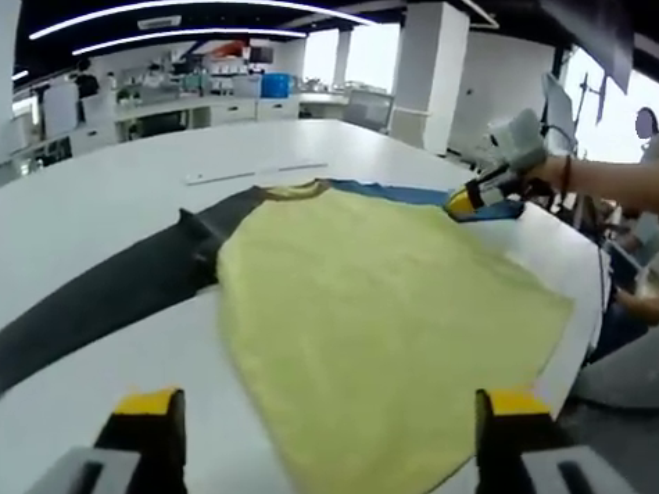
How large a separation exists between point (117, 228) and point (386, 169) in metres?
0.554

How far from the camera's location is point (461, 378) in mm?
200

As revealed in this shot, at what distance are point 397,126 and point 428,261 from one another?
3.810m

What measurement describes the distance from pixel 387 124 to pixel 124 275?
9.349ft

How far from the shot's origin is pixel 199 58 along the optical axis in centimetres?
461.5

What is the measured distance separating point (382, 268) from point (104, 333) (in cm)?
28.7

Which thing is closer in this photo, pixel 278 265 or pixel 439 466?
pixel 439 466

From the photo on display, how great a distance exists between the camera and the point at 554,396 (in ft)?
0.587

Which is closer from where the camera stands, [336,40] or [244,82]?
[244,82]

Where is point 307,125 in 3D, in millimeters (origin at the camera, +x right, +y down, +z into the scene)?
(-84, -473, 1067)

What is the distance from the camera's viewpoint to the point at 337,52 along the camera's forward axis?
576.2 centimetres

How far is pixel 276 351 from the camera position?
8.20 inches

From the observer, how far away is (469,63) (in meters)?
4.129

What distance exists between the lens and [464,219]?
466mm

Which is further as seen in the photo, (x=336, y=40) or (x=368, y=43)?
(x=336, y=40)

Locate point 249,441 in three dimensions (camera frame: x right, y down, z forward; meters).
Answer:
(-0.050, 0.118, 0.146)

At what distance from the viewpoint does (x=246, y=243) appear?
1.064 feet
